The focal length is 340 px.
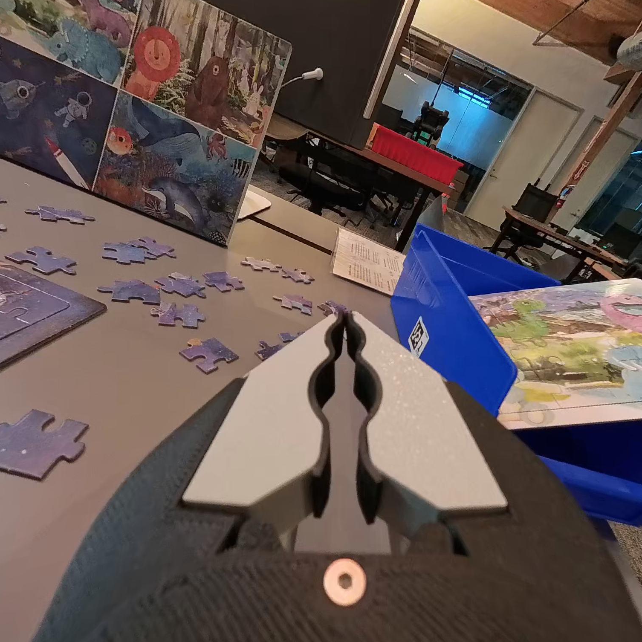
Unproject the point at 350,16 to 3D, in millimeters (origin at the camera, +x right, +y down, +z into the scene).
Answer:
(38, -338, 408)

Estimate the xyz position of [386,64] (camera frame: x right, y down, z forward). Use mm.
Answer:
(80, -295, 415)

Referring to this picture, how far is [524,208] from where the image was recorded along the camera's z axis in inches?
172.77

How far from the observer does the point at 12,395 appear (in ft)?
0.616

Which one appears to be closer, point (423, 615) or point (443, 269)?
point (423, 615)

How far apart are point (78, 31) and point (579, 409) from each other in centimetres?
59.0

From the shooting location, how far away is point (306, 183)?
2211mm

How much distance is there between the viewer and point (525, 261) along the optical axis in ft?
15.406

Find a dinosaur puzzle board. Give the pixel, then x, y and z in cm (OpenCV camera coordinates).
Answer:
(602, 356), at (25.7, 3.2, 29.0)

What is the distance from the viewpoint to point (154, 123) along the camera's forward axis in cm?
40.2

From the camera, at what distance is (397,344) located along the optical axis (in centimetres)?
10.8

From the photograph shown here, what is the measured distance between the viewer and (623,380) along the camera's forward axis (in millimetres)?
263

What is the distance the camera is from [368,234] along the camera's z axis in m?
3.435

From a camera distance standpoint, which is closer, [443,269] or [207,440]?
[207,440]

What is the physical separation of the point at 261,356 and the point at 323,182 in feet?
7.061

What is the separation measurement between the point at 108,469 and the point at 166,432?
3.2 cm

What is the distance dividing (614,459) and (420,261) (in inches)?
10.17

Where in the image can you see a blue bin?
[460, 334]
